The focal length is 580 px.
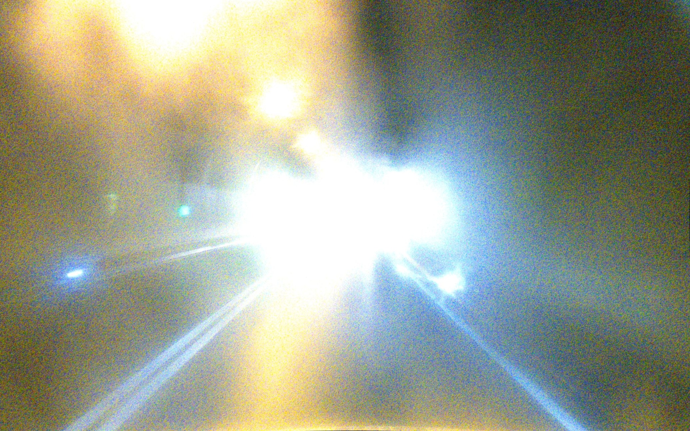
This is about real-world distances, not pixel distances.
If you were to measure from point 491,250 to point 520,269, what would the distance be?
6.97 feet

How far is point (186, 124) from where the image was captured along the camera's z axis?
22164 millimetres

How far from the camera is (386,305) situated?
31.1ft

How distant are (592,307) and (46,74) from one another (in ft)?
38.4

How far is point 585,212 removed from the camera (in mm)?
8411

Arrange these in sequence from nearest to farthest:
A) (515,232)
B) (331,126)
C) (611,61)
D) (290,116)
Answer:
(611,61) < (515,232) < (290,116) < (331,126)

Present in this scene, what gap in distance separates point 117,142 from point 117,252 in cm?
310

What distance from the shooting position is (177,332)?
669 cm

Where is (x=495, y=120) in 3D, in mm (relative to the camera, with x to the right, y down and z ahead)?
(3245, -1941, 12964)

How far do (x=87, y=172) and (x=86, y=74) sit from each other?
271 centimetres

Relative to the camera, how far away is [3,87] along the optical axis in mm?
11302

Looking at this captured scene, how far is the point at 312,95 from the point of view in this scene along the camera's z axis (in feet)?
61.5

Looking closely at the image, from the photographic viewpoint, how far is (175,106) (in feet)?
62.3

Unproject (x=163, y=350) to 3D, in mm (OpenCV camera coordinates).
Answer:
(-1995, 1407, 6186)

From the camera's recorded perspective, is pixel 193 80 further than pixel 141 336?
Yes

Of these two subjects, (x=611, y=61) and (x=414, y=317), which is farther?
(x=414, y=317)

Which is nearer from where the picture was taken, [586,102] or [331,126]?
[586,102]

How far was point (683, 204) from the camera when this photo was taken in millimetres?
6072

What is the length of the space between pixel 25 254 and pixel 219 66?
6194 mm

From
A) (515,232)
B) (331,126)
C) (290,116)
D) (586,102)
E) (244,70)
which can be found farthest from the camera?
(331,126)

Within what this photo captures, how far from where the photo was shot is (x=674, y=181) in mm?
6219

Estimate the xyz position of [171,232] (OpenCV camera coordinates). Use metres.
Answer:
(-6.88, 0.75, 22.32)

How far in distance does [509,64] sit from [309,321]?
20.4ft
